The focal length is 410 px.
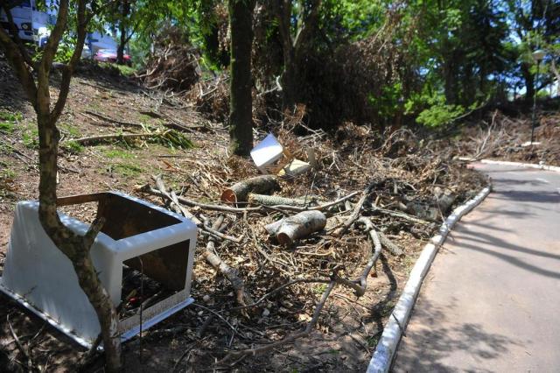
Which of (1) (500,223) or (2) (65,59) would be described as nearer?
(2) (65,59)

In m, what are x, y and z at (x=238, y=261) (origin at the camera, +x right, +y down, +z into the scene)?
(-0.50, 0.90, 4.88)

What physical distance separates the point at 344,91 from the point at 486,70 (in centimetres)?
1939

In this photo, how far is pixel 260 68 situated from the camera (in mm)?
14156

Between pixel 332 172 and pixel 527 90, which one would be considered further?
pixel 527 90

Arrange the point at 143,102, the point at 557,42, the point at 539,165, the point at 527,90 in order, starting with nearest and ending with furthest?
the point at 143,102 < the point at 539,165 < the point at 557,42 < the point at 527,90

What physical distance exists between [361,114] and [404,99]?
353cm

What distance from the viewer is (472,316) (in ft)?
14.0

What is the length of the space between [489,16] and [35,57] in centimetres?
2970

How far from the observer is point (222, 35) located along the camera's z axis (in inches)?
550

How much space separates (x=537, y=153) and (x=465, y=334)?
51.7 ft

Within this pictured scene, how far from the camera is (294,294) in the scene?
4391 millimetres

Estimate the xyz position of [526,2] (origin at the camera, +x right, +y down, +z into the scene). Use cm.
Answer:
(1578, -1180, 2612)

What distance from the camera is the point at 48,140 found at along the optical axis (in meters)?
2.55

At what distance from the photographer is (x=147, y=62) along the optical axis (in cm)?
1520

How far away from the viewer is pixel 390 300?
4555mm

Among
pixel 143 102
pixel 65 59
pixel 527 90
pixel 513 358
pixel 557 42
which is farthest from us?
pixel 527 90

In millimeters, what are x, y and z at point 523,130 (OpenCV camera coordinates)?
(11803, -2691, 19750)

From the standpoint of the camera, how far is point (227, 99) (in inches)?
514

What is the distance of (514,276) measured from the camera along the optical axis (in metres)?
5.34

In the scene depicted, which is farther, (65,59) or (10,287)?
(65,59)

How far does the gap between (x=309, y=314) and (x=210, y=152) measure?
6045 mm

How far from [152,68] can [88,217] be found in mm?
10600
